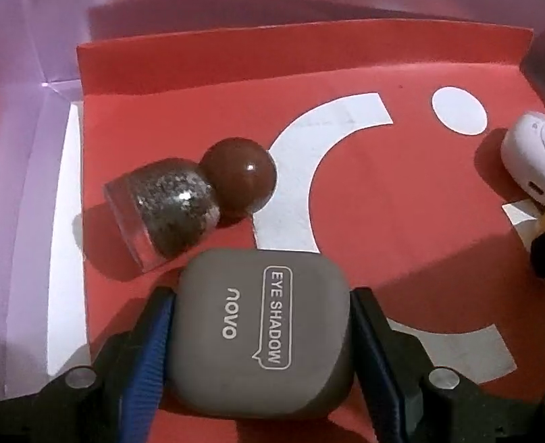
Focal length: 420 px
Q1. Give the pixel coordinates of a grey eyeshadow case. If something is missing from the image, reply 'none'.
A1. (261,332)

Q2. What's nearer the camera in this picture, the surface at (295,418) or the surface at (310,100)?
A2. The surface at (295,418).

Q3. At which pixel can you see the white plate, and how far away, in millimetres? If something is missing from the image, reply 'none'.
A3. none

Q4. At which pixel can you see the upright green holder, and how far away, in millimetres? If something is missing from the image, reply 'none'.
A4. none

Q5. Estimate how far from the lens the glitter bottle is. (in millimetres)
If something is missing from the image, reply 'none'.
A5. Around 118 mm.

